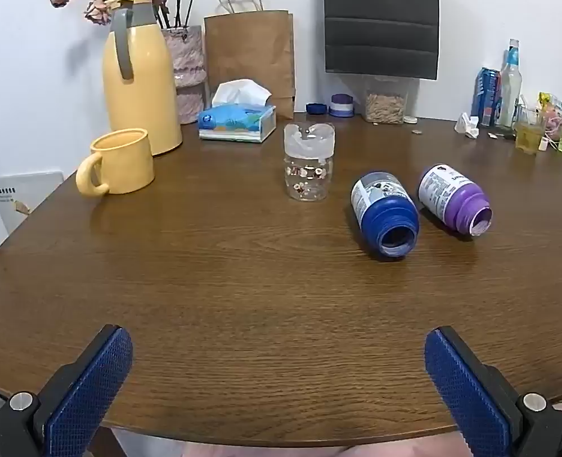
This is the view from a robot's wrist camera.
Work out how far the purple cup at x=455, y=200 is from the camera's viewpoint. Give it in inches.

Its depth is about 14 inches.

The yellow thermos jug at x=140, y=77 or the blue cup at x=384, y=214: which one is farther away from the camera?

I'd go with the yellow thermos jug.

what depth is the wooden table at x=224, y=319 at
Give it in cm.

30 centimeters from the camera.

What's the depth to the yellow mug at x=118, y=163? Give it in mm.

Looks like 473 millimeters.

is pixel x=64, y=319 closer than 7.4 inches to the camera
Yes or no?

No

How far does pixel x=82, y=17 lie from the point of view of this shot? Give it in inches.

Roughly 29 inches.

